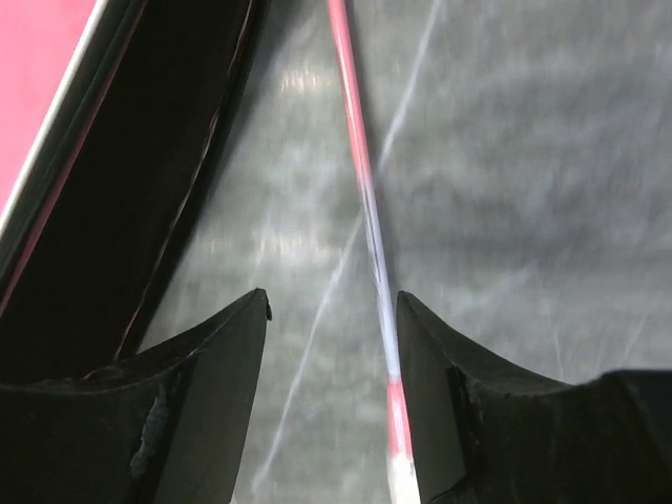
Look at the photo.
Question: How far off is the pink cover near <40, 30> from the hand's fingertips?
Answer: ~0.184 m.

